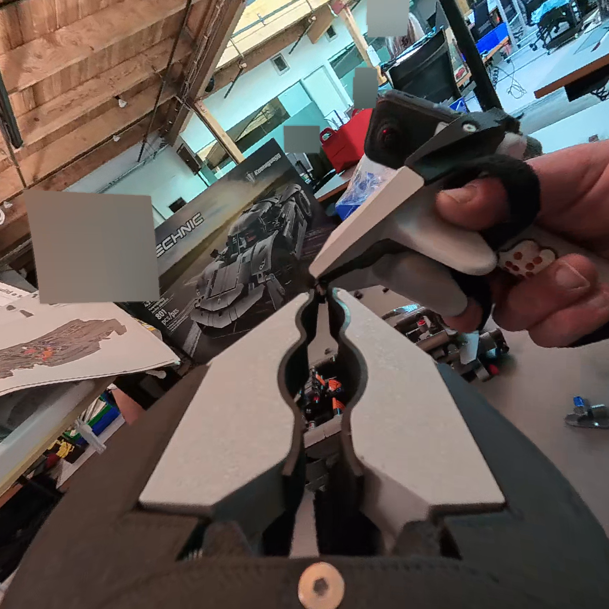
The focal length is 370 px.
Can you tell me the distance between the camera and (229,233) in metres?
0.663

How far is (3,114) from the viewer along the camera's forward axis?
3925mm

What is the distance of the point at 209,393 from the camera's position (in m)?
0.086

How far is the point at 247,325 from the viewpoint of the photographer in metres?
0.675

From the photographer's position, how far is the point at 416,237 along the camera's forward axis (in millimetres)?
156

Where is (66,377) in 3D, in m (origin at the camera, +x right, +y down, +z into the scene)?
(-0.235, 0.075, 0.381)

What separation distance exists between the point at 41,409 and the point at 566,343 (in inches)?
17.71

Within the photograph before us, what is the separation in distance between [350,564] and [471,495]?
2.6 centimetres

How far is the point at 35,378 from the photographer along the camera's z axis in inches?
14.62

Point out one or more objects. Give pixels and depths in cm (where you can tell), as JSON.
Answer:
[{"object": "open instruction booklet", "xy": [17, 358], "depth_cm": 41.7}, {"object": "Lego box", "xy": [246, 244], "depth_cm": 67.7}, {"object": "partly built grey Lego assembly", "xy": [447, 339]}]

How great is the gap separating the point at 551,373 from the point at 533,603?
0.804 feet

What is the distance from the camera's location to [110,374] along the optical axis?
0.410 m

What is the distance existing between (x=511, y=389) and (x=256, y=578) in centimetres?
25.9

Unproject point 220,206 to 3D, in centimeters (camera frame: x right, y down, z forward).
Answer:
(-13.9, -16.4, 65.6)

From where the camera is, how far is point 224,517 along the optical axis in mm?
61
